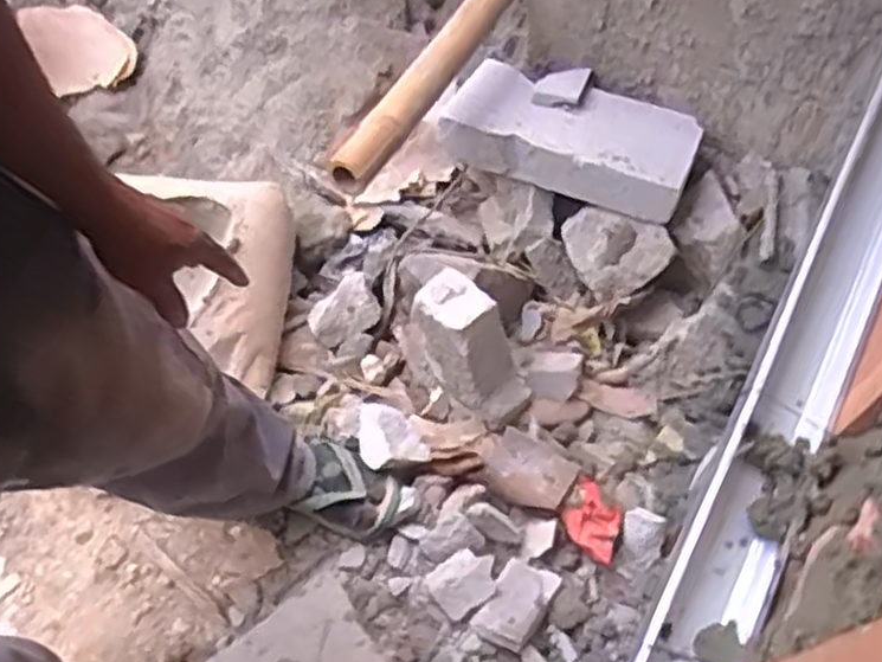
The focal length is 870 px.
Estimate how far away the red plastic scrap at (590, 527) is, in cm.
117.5
